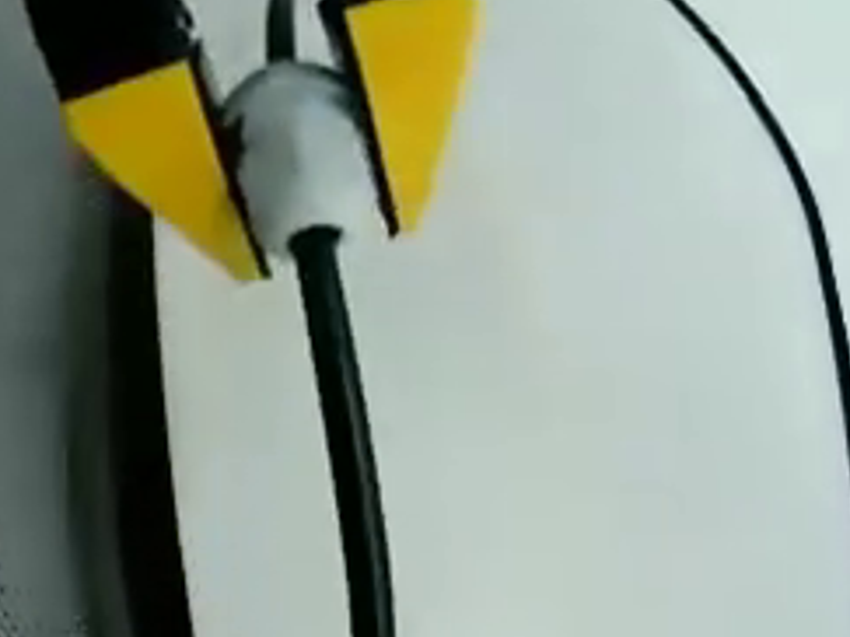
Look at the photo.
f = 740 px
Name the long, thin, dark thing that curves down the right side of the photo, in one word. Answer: Cable
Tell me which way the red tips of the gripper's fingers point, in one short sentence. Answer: The gripper's finger tips are yellow, not red, and they point downward in the photo.
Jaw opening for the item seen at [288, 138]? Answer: 0.8 inches.
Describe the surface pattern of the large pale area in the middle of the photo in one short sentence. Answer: It is plain and whitish, with no clear pattern or markings.
